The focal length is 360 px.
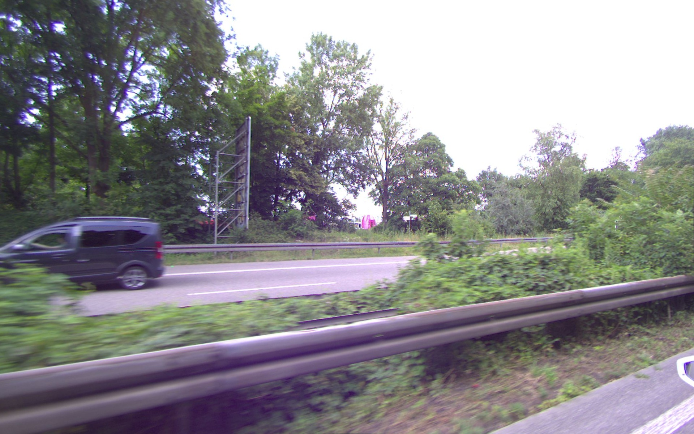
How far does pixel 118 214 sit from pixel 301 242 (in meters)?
8.16

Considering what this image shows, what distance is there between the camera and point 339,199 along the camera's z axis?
29730mm

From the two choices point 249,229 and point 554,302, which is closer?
point 554,302

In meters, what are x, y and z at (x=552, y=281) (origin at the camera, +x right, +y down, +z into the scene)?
(2.47, 0.72, 4.34)

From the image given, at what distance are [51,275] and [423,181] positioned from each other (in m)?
42.6

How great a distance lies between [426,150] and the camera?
45114mm

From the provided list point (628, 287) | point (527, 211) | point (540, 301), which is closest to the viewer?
point (540, 301)

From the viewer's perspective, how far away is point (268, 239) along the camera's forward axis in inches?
748

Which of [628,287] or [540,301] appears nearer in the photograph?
[540,301]

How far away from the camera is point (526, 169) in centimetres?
3698

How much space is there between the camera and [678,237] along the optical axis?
20.1 ft

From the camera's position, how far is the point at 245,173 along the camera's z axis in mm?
16965

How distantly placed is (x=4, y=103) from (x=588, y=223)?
73.8 feet

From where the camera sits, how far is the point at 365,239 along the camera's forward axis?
63.4 ft

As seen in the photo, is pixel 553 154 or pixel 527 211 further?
pixel 553 154

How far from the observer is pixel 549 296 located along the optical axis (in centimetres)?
376

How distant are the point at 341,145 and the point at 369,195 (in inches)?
1087

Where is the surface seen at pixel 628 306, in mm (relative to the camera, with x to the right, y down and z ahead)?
(4097, 1225, 5241)

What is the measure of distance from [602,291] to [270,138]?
22.8 m

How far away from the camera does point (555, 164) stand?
1437 inches

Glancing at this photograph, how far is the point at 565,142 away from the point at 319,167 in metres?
27.4

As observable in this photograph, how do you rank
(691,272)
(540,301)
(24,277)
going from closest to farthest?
(24,277), (540,301), (691,272)

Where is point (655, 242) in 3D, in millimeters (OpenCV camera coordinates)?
(5055, 371, 5873)
